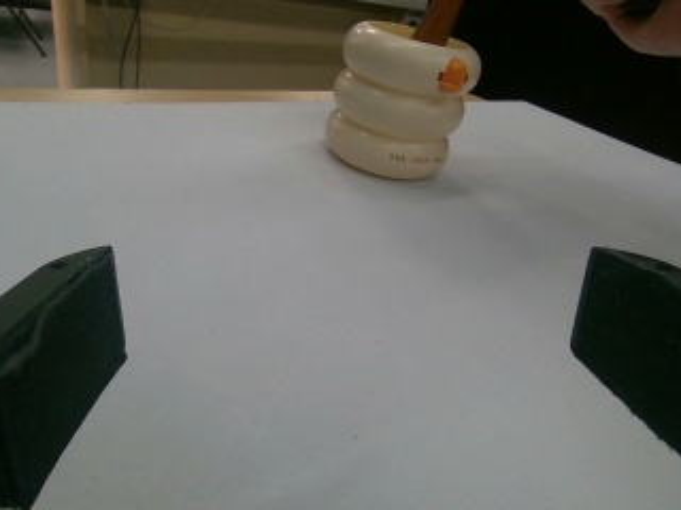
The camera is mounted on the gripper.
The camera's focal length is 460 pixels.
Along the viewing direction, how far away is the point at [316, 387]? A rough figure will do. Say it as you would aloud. Eighteen centimetres
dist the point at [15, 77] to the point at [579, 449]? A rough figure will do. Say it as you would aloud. Two hundred eighty centimetres
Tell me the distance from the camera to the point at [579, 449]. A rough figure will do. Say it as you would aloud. Nineteen centimetres
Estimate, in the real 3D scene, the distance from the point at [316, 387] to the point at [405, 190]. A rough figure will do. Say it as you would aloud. Twenty-one centimetres
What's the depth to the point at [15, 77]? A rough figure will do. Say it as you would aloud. Two hundred seventeen centimetres
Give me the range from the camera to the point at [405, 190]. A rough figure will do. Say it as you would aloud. Thirty-six centimetres
